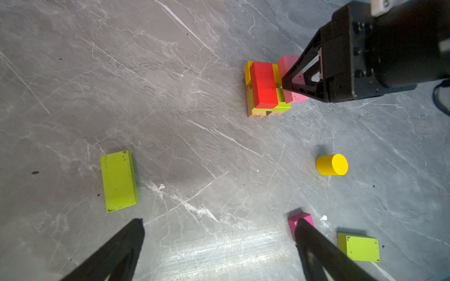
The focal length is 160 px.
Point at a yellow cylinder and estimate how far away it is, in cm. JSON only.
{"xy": [331, 165], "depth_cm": 23.4}
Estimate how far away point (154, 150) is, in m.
0.211
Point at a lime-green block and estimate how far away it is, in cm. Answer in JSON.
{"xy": [118, 170], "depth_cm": 18.4}
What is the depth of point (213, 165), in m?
0.224
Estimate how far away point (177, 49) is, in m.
0.249
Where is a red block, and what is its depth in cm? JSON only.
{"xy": [264, 96], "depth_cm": 21.4}
